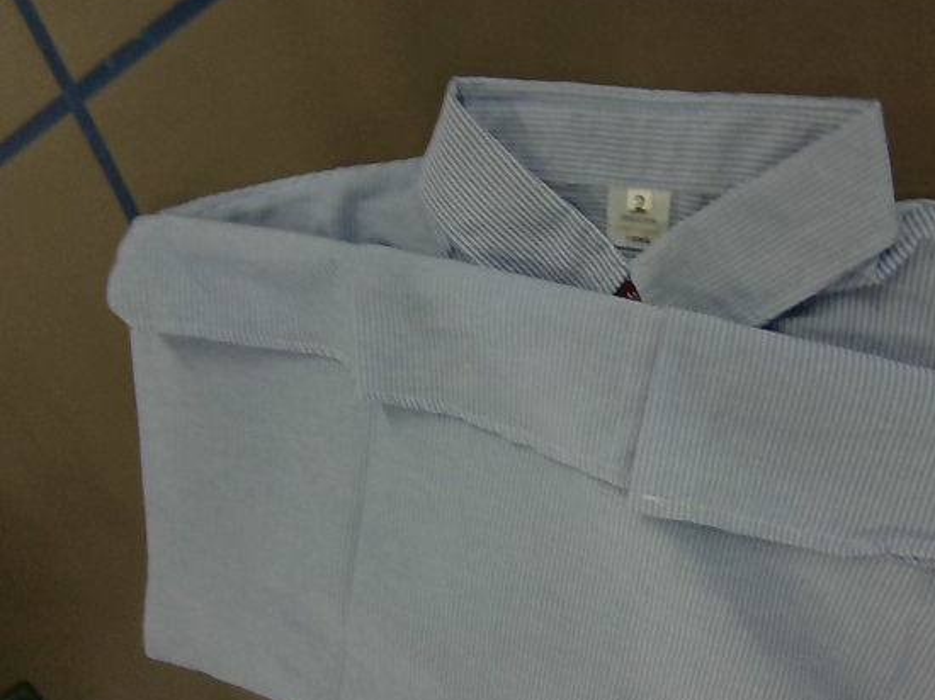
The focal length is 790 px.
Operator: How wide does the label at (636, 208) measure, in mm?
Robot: Maybe 25 mm.
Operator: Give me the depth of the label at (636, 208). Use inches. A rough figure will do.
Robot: The camera is 12 in from the label at (636, 208).
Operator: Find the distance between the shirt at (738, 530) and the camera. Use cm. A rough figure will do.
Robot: 31 cm or so.
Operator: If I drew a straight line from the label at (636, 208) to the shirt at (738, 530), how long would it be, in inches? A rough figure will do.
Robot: The distance is about 5 in.
